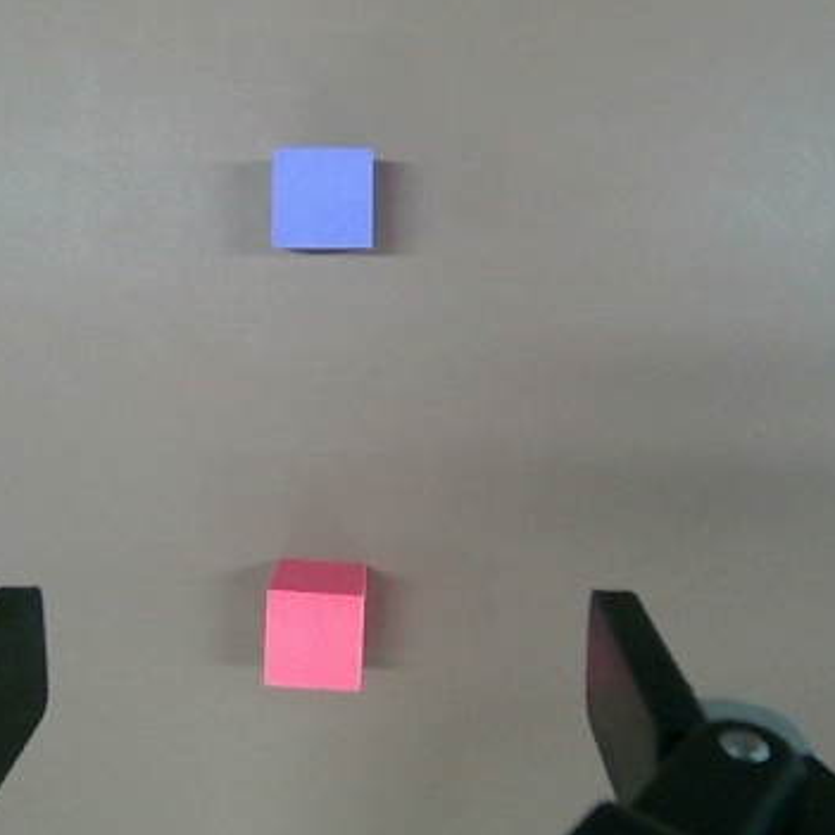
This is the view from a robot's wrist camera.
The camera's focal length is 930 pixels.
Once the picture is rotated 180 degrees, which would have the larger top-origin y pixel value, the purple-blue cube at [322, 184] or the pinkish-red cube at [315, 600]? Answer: The purple-blue cube
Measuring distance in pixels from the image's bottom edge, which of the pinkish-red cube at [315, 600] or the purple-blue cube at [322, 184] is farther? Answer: The purple-blue cube
